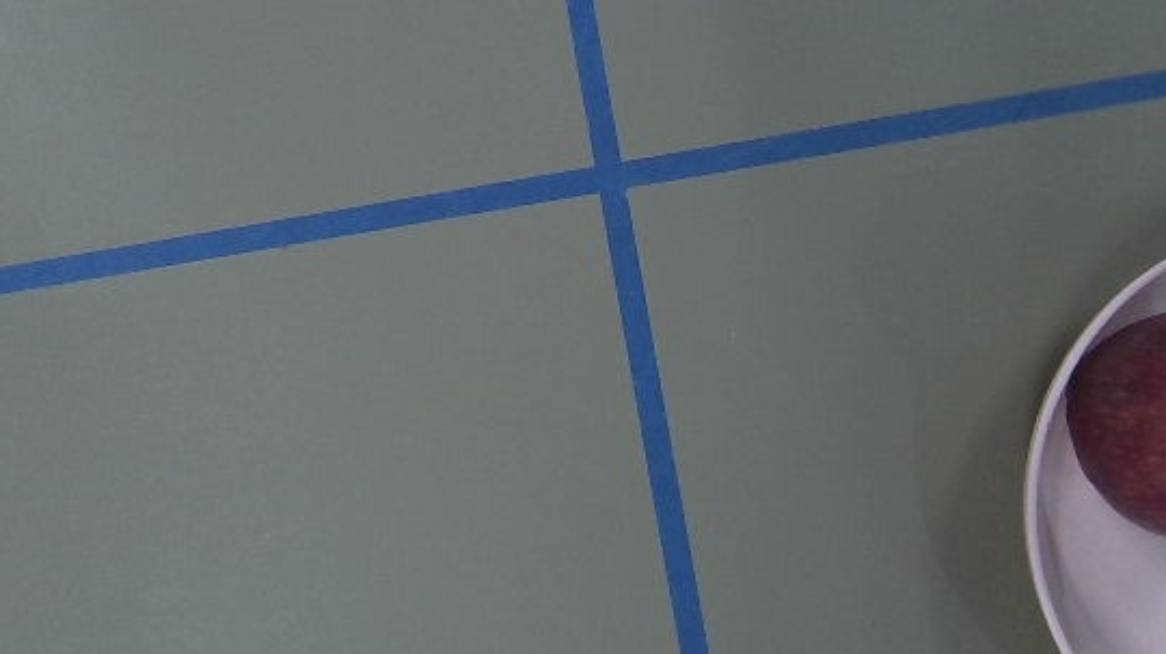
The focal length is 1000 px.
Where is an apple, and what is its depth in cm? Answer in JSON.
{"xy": [1130, 424], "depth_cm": 31.0}
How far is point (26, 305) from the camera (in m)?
0.372
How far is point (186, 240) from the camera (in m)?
0.372
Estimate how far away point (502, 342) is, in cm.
36.7
